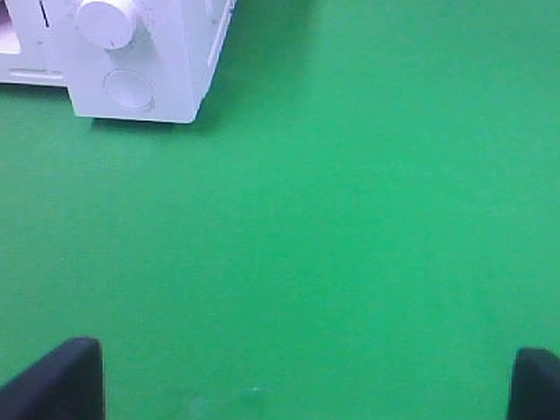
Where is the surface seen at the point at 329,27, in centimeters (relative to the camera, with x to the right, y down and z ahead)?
(4.5, -16.6, 62.9)

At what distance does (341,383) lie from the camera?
0.39m

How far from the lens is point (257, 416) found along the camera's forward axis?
0.37 metres

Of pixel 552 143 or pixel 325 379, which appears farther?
pixel 552 143

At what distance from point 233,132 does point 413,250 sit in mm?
170

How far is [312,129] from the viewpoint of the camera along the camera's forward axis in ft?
1.75

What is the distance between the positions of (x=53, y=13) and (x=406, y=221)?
0.27 m

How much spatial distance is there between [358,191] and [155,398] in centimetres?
19.8

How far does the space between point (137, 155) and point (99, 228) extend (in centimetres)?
7.2

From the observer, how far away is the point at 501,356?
394 mm

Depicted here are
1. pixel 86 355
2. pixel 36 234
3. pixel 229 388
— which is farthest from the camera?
pixel 36 234

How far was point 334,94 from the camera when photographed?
0.56m

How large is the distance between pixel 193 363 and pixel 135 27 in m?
0.22

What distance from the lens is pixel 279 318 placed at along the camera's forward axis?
41.5 centimetres

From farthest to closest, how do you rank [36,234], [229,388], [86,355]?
[36,234]
[229,388]
[86,355]

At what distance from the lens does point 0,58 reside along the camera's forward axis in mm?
550

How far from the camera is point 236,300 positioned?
42.5 cm

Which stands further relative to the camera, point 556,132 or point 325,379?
point 556,132

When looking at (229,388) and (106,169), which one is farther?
(106,169)

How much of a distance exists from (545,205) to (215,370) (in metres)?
0.25

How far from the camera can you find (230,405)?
1.240 feet

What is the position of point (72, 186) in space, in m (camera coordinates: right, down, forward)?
(-0.145, -0.016, 0.494)

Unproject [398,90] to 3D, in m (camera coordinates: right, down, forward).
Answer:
(0.097, -0.098, 0.565)
